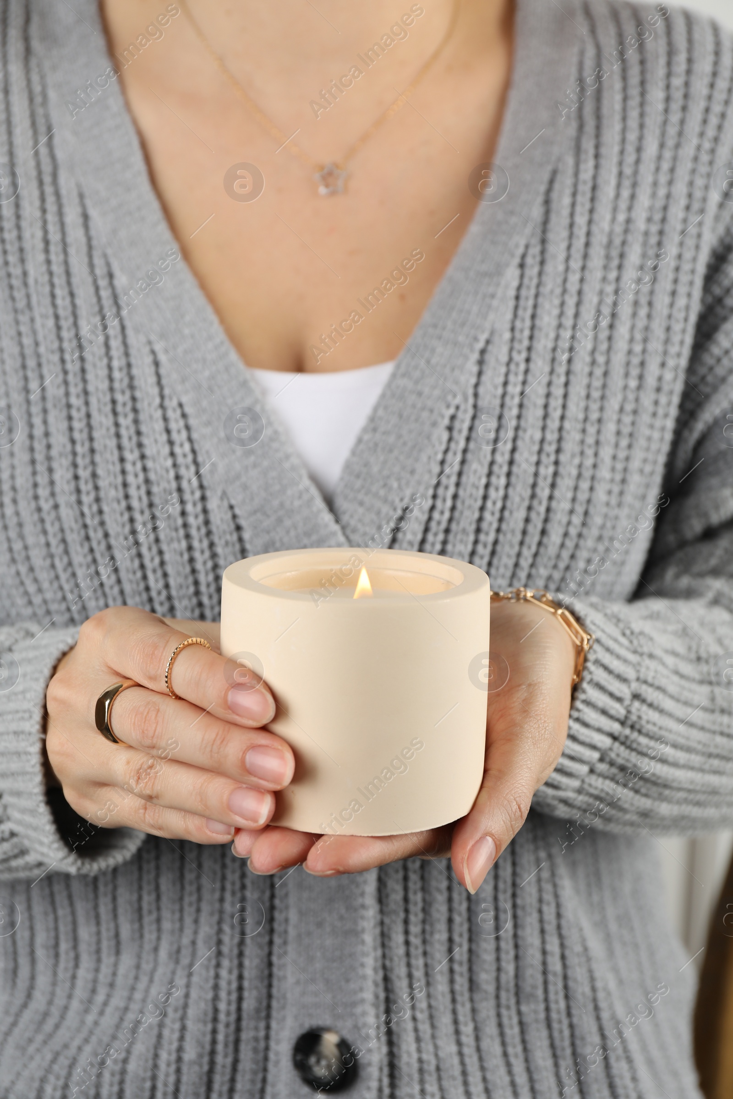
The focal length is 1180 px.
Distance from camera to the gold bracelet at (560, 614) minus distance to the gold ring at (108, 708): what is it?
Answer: 6.1 centimetres
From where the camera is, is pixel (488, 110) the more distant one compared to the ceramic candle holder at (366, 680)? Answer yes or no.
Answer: yes
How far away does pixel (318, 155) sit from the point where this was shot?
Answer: 55.8 centimetres
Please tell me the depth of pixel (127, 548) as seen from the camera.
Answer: 51.7 centimetres
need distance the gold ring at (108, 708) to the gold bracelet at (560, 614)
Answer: 17.4 centimetres
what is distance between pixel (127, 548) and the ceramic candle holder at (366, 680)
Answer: 21.5 centimetres
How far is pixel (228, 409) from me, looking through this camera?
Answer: 50.5 centimetres
